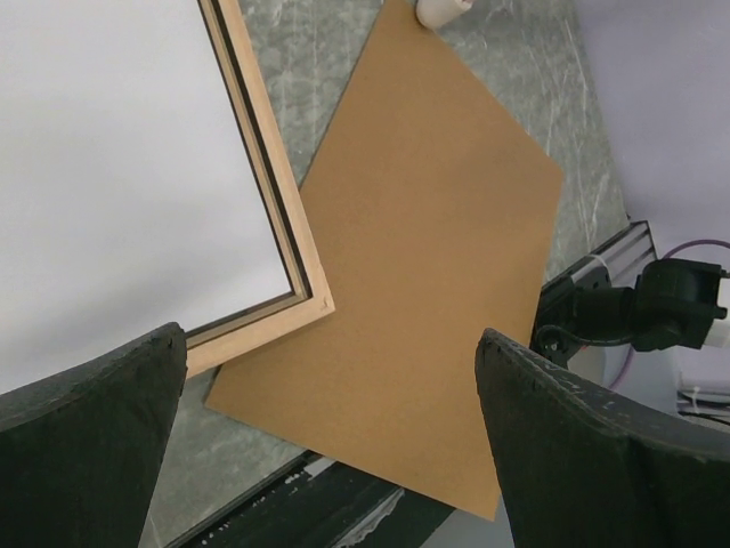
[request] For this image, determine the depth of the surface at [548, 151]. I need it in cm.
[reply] Roughly 61.6 cm from the viewpoint.
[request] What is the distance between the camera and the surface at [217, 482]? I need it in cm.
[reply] The depth is 30.4 cm.
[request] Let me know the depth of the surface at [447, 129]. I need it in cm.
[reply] Estimated at 48.8 cm.
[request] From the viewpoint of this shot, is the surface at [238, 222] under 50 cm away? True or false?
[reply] True.
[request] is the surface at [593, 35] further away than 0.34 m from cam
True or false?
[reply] True.
